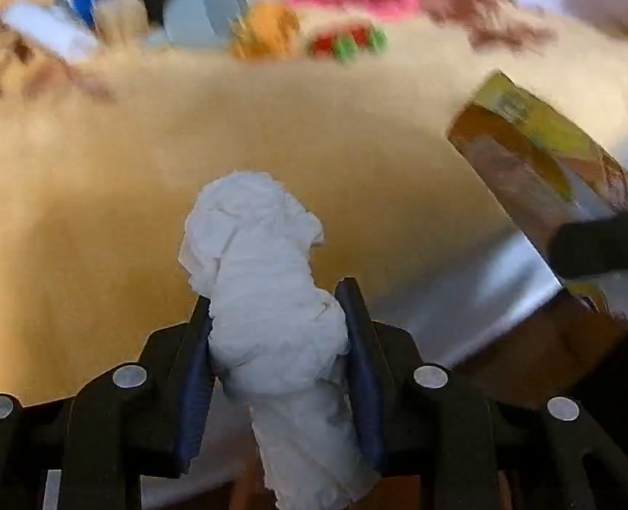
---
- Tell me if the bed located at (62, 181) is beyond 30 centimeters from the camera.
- No
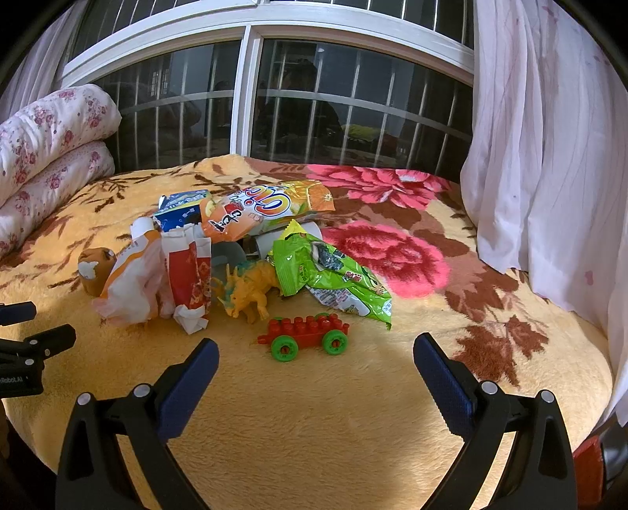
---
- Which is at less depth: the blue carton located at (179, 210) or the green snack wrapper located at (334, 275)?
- The green snack wrapper
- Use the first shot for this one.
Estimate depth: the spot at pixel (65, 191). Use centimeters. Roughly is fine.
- About 17 centimeters
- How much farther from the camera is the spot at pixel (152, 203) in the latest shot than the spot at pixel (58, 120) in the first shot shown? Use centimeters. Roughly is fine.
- 17 centimeters
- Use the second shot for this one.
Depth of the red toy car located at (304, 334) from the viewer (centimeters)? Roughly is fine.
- About 18 centimeters
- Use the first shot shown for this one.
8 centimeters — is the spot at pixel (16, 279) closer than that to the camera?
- No
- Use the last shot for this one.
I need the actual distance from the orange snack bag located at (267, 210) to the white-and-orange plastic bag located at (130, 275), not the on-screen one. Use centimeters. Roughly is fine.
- About 14 centimeters
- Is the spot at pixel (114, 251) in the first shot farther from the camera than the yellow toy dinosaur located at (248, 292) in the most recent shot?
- No
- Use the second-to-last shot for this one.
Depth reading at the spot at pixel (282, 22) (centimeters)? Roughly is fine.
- About 32 centimeters
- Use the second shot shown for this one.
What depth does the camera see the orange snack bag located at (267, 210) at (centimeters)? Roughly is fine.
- About 23 centimeters
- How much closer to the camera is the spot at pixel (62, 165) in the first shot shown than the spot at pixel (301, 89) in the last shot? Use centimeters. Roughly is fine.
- 38 centimeters
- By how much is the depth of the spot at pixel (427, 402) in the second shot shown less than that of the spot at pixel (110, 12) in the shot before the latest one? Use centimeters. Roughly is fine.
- 15 centimeters
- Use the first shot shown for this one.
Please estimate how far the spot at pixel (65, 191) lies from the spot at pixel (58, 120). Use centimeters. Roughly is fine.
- About 7 centimeters
